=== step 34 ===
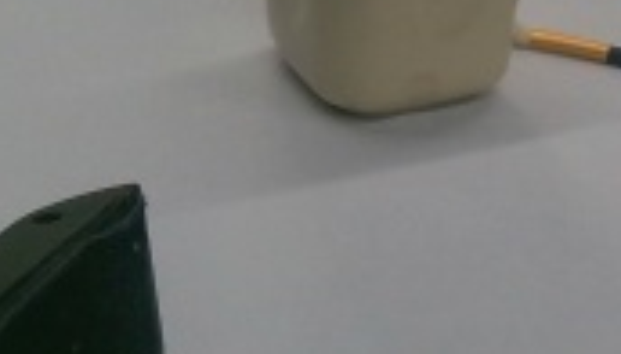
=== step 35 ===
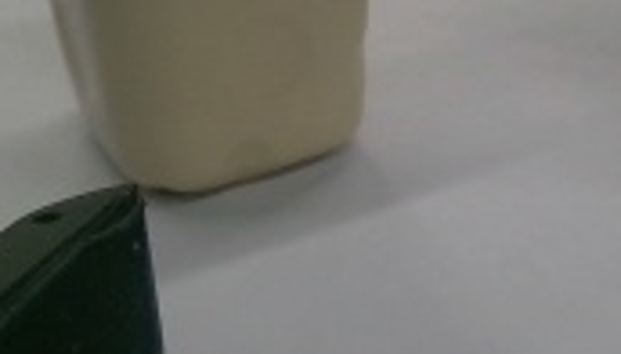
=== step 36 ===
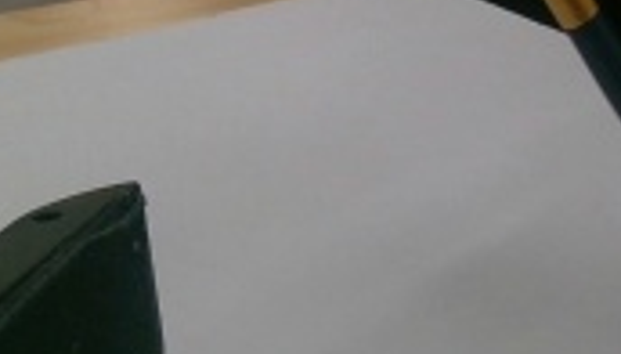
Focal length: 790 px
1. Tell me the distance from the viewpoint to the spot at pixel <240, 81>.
432 mm.
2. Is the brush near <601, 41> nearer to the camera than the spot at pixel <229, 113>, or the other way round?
The brush near <601, 41>.
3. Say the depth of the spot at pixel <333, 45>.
484 mm.
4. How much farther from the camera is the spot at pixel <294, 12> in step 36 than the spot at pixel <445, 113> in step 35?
227 mm.
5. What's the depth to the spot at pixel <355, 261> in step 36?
306 mm.
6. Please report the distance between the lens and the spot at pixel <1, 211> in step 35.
255 mm.
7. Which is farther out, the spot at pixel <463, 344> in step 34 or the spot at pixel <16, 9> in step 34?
The spot at pixel <16, 9> in step 34.
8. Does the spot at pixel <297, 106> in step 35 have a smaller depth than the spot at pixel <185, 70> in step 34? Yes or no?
Yes.
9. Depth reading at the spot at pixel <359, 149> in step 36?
381 mm.
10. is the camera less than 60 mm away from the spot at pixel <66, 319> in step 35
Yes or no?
No.
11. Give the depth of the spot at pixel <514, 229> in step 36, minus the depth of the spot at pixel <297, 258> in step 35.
101 mm.
